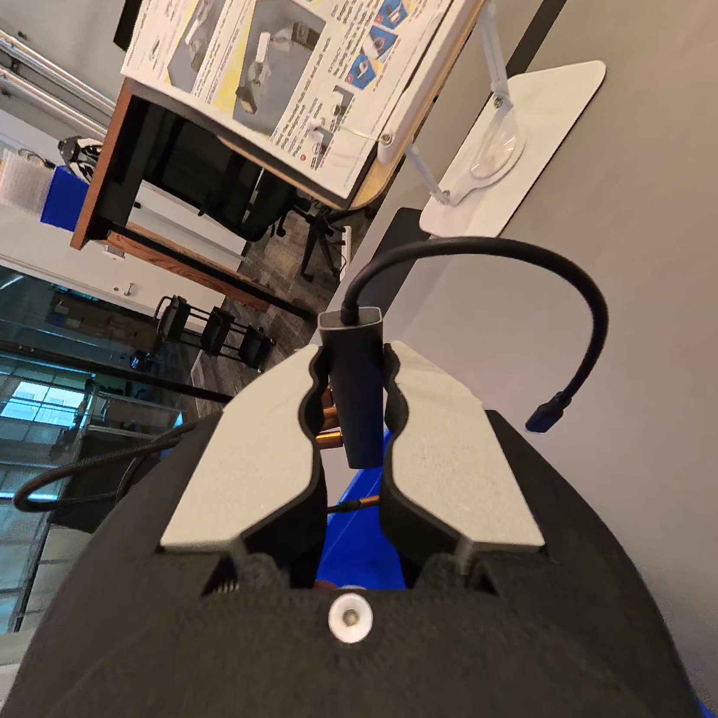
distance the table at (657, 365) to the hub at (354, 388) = 28.2 cm
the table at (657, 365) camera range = 28.0 cm
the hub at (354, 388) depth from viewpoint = 13.0 cm
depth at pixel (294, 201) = 187.4 cm
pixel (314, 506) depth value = 7.0 cm
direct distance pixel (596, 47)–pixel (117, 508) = 61.3 cm
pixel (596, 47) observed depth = 42.3 cm
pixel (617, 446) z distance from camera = 28.1 cm
